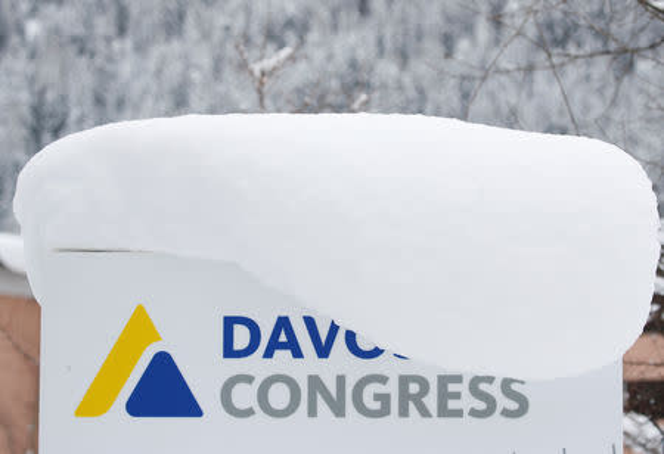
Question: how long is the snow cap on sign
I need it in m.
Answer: Around 1.10 metres.

